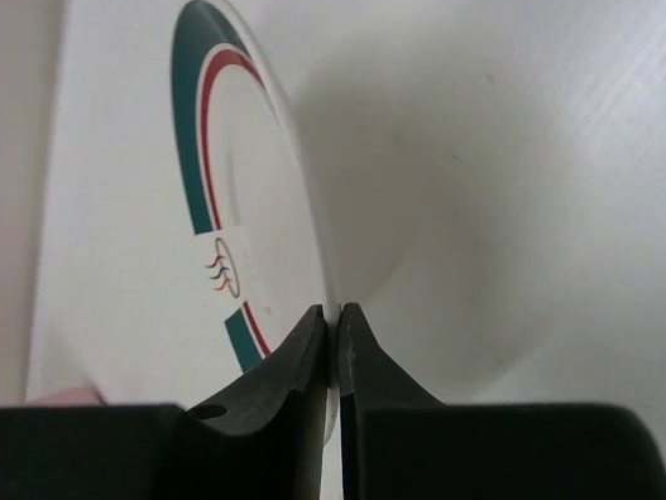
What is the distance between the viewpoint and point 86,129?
0.471 m

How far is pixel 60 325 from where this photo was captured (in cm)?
63.0

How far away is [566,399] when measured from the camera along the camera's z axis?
0.703 feet

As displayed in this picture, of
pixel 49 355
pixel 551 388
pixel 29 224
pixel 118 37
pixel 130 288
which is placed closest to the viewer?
pixel 551 388

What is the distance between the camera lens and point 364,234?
271 mm

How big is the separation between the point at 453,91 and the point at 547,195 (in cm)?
6.3

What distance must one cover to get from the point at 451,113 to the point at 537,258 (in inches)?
2.95

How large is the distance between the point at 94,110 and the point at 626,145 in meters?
0.433

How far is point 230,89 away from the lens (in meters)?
0.216

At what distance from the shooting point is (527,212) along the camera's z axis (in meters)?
0.206

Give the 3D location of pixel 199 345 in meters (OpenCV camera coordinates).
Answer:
(-0.110, 0.079, 0.416)

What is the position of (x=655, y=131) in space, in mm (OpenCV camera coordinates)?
(115, -42, 173)

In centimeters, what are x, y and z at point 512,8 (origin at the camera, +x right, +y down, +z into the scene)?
(7.2, -9.8, 19.7)

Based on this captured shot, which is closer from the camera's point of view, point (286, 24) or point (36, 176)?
point (286, 24)

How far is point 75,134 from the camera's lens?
0.490 meters

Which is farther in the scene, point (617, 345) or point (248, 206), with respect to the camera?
point (248, 206)

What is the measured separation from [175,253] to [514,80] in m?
0.301

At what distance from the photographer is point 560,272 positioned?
0.203 m

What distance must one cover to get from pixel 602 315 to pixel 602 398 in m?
0.037

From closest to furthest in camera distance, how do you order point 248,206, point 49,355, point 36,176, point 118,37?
point 248,206
point 118,37
point 36,176
point 49,355

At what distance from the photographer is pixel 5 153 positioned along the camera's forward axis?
1.719 feet

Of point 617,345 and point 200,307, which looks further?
point 200,307

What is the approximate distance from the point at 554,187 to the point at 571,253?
1.09 inches
